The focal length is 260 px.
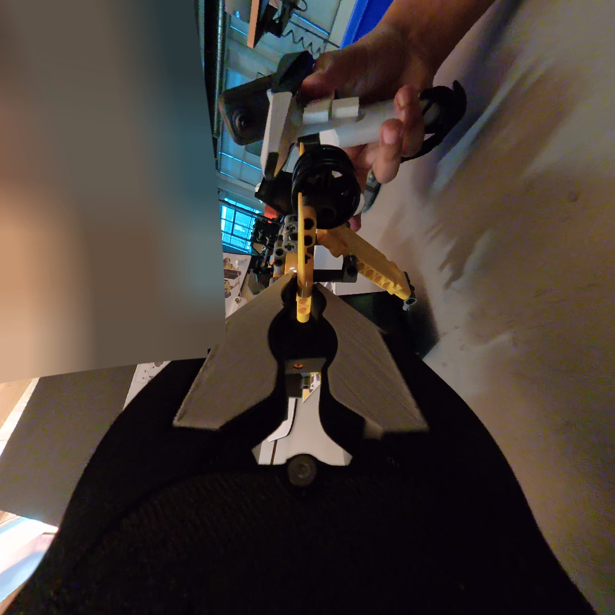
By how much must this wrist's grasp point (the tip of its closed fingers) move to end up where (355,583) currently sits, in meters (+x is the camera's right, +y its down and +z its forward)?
(0.007, 0.056, -0.114)

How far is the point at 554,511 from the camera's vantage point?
9.8 cm

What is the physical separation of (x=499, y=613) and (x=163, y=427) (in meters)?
0.07

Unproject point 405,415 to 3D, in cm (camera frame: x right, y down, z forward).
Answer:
(2.5, 2.8, 6.7)

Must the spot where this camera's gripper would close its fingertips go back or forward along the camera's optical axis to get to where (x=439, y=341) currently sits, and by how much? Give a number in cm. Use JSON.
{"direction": "forward", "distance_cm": 2.5}

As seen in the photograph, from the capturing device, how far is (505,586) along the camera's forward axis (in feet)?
0.13

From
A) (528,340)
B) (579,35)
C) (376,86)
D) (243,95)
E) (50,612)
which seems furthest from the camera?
(243,95)

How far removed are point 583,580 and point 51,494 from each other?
0.56m

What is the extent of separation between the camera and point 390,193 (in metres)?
0.32

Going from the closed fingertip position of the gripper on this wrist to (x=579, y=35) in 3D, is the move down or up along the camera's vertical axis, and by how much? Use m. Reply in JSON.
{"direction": "up", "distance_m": 0.139}

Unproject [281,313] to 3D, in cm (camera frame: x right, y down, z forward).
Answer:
(-1.1, 0.2, 10.4)

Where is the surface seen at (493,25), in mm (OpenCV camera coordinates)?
(162, -245, 225)

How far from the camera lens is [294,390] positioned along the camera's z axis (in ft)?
0.68

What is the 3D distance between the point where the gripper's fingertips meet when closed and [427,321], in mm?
103

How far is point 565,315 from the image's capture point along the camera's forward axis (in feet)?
0.37

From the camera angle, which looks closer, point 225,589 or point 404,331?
point 225,589

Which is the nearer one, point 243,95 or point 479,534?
point 479,534

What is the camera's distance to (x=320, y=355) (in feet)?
0.51

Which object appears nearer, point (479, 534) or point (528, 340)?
point (479, 534)

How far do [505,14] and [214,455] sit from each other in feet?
1.20

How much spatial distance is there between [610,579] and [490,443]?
78 mm

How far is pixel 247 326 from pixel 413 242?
203 mm

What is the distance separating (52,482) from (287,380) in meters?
0.44

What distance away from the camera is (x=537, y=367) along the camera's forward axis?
0.12 meters

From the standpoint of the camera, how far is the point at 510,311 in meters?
0.14

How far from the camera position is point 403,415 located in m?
0.07

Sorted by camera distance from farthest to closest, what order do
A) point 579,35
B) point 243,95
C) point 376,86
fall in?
point 243,95
point 376,86
point 579,35
